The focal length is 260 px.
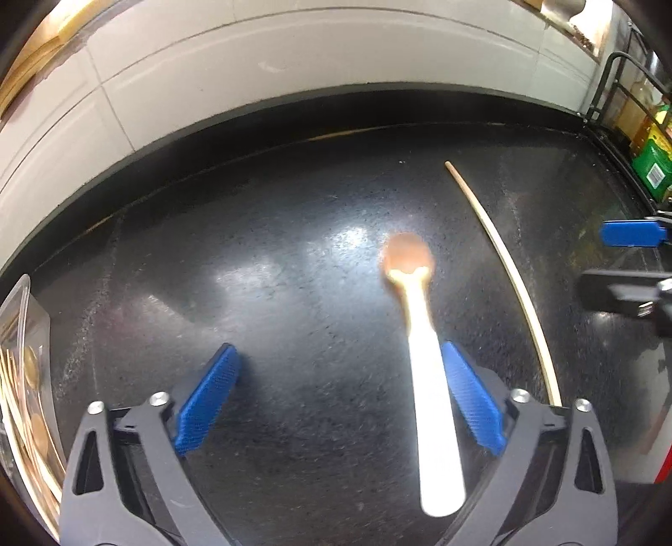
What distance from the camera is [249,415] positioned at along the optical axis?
3.93 inches

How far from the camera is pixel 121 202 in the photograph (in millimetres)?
167

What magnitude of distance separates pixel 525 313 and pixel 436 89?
20.8cm

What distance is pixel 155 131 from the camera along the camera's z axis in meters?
0.15

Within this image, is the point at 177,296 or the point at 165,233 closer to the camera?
the point at 177,296

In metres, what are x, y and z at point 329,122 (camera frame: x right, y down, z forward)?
(-0.006, -0.125, 0.189)

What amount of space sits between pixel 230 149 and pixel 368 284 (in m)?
0.15

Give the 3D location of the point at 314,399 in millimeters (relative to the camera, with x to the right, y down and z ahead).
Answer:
(-10, 56, 104)

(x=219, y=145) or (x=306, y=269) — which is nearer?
(x=306, y=269)

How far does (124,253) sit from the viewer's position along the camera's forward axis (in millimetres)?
146

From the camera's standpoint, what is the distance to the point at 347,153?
0.604 feet

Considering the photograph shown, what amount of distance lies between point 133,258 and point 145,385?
9.3 centimetres

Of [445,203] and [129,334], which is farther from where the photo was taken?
[445,203]

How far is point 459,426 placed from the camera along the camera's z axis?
3.69 inches

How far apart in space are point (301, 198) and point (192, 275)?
0.08 metres

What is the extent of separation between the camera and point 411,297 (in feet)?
0.40

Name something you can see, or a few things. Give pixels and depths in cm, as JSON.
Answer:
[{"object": "glossy black countertop", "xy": [273, 294], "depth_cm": 12.9}]

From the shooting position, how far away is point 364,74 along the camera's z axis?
0.17 metres
